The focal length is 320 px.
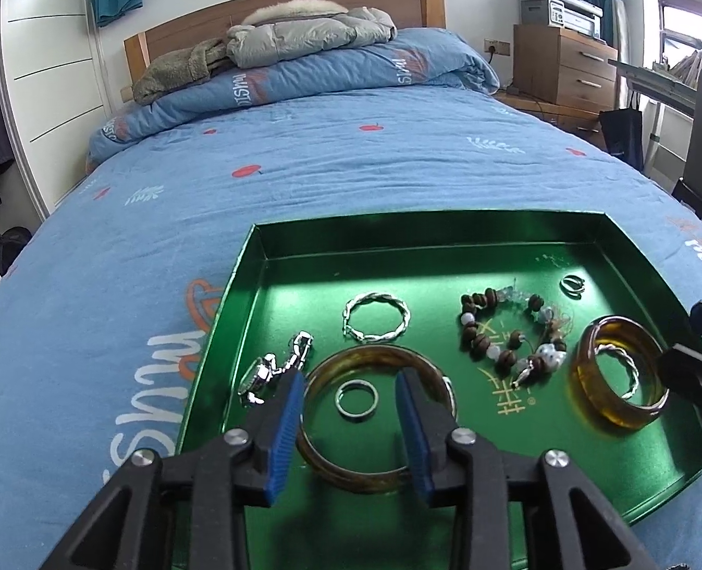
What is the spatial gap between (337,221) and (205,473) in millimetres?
191

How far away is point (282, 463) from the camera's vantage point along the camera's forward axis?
7.7cm

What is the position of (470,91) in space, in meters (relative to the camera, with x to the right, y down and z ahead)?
(0.434, -0.702, 0.951)

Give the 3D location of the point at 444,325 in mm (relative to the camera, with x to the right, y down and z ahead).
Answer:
(56, 24, 185)

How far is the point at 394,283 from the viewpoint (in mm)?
215

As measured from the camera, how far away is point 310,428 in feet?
0.469

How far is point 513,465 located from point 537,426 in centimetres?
8.4

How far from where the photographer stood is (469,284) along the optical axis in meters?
0.208

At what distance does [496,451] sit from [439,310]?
0.427ft

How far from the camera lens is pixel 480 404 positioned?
14.5cm

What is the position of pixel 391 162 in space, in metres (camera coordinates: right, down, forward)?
(0.053, -0.160, 0.395)

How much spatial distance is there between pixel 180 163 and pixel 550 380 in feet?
2.101

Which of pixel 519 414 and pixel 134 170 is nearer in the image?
pixel 519 414

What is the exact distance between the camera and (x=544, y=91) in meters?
1.200

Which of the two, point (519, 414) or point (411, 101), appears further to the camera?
point (411, 101)

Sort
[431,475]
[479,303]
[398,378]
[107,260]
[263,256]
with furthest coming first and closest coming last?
[107,260] > [263,256] > [479,303] > [398,378] > [431,475]

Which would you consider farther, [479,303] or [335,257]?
[335,257]

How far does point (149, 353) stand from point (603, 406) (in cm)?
28.0

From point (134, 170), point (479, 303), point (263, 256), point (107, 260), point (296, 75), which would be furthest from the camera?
point (296, 75)

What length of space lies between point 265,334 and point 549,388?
0.170m

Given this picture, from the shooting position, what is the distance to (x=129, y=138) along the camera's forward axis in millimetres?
849

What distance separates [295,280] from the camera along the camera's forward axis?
0.742ft

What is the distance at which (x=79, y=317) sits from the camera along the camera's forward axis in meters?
0.223
